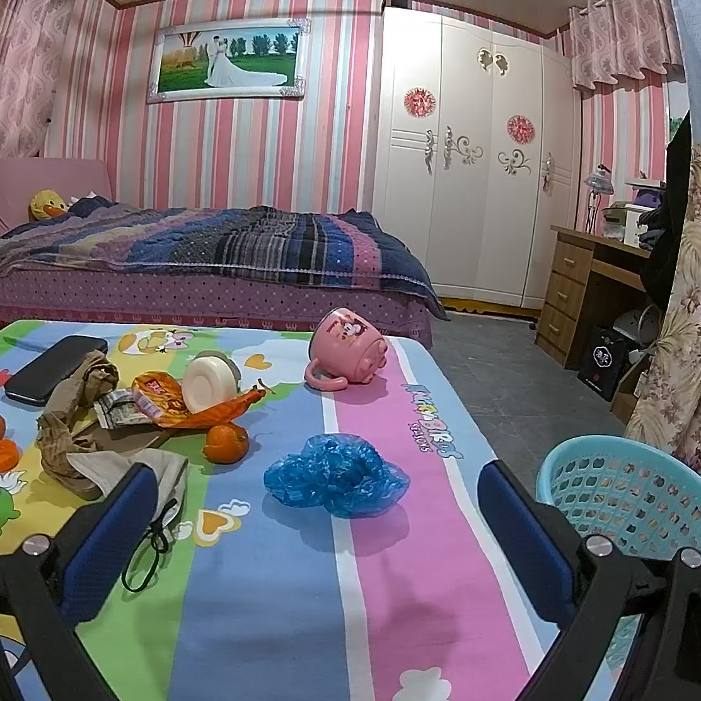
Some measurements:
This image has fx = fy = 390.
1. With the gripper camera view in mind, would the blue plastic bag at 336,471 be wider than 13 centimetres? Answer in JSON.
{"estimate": false}
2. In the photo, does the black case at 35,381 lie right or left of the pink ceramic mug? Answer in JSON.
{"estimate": "left"}
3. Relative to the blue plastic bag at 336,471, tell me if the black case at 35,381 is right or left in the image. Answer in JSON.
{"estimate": "left"}
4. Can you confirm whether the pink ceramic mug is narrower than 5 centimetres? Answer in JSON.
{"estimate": false}
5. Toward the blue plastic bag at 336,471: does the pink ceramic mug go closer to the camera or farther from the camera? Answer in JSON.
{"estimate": "closer"}
